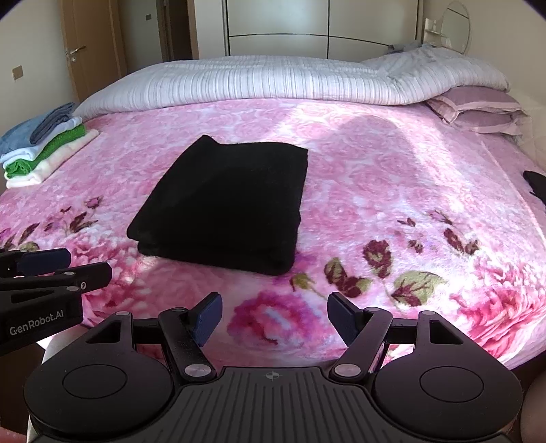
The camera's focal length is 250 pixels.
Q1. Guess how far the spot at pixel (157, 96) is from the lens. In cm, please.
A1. around 79.0 cm

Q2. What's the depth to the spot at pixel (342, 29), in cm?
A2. around 156.1 cm

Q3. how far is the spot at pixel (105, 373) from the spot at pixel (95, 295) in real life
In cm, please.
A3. around 28.1 cm

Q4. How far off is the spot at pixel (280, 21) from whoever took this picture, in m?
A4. around 1.549 m

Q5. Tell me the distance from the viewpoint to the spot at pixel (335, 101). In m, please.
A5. around 0.797 m

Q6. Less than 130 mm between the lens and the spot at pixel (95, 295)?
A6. no

